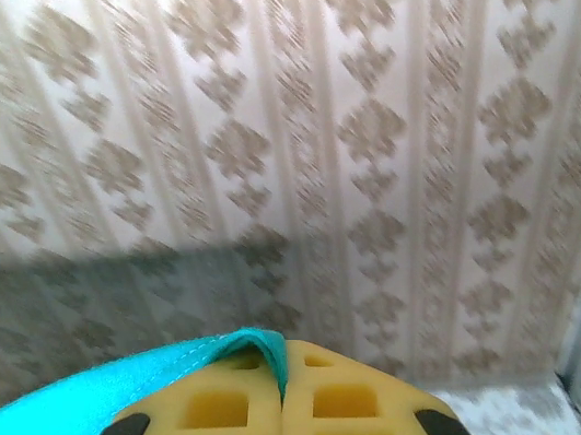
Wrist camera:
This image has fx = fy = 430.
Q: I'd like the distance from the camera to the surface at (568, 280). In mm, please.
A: Looks like 566 mm.
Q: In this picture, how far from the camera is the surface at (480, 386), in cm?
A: Roughly 66.3 cm.
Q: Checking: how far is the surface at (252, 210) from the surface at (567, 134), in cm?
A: Around 34.4 cm, point to point.
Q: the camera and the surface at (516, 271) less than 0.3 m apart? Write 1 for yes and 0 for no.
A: 0
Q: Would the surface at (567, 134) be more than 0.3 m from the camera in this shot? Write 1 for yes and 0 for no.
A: 1
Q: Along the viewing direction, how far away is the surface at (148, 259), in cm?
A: It's roughly 54.6 cm from the lens.
